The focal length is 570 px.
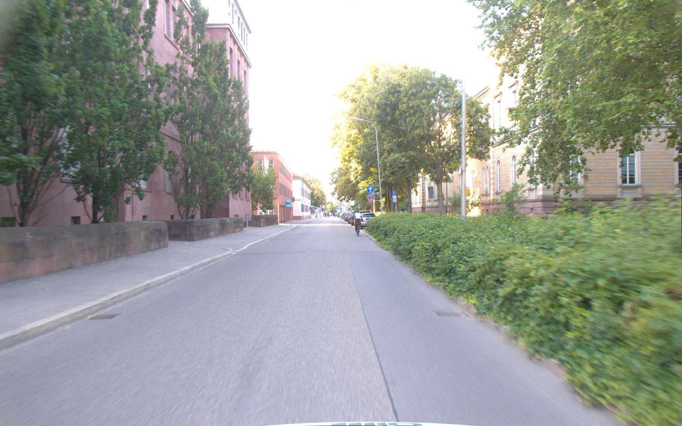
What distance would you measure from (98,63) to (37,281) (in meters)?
5.57

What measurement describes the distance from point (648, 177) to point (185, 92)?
39.7 m

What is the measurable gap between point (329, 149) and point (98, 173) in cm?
5385

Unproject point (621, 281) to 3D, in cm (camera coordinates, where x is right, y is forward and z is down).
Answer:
(287, 598, 71)

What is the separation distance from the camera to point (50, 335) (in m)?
8.13

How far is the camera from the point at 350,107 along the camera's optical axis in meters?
62.6

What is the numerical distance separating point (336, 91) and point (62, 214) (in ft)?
162

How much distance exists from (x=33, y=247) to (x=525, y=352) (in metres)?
11.1

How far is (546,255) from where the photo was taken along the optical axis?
297 inches

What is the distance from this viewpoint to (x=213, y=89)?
31.7 metres

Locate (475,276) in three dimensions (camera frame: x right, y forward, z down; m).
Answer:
(2.14, 9.52, 1.06)

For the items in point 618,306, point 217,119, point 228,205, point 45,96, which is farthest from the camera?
point 228,205

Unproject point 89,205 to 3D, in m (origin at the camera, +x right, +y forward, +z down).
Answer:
(-10.23, 22.85, -0.17)

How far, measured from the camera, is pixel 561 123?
33.7 metres

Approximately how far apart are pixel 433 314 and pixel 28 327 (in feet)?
19.3

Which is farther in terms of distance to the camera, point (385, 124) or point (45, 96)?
point (385, 124)

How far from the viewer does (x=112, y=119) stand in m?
15.6

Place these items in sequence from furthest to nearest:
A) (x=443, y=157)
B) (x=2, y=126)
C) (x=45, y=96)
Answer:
1. (x=443, y=157)
2. (x=45, y=96)
3. (x=2, y=126)

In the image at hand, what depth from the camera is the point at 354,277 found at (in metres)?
14.0

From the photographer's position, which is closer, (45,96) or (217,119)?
(45,96)

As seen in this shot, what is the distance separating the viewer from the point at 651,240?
6476 millimetres

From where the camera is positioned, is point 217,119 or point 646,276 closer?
point 646,276

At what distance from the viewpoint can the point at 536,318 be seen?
22.9 ft
